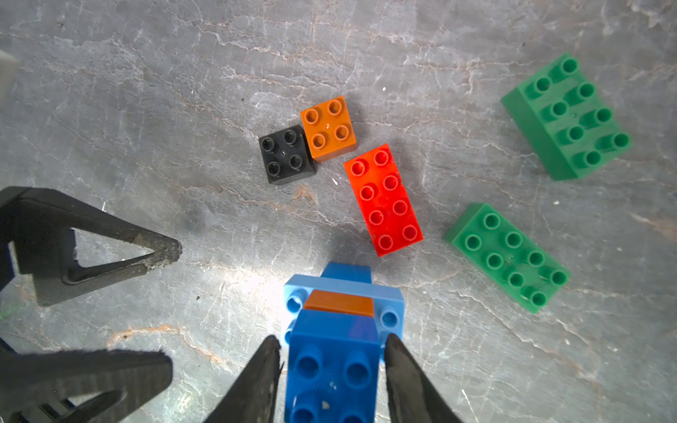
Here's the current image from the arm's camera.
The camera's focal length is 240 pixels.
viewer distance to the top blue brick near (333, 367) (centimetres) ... 8
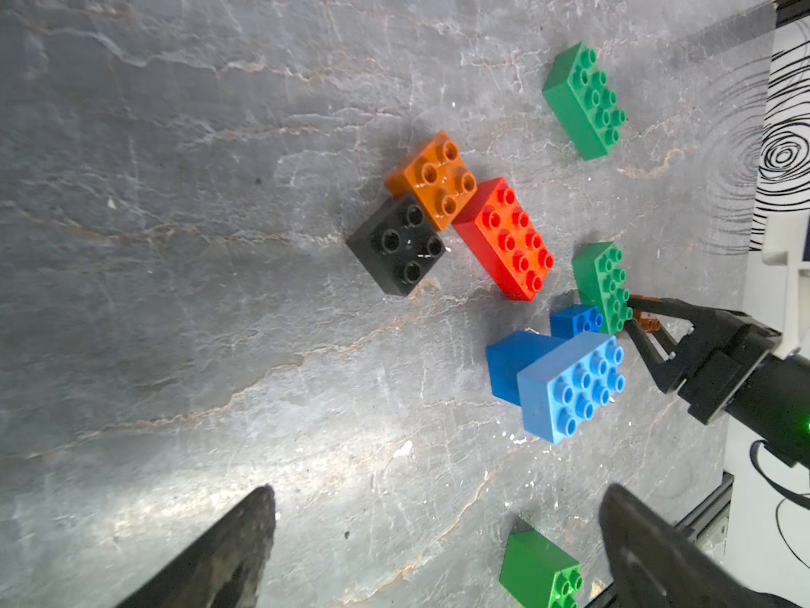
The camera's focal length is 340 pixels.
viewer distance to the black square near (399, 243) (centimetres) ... 14
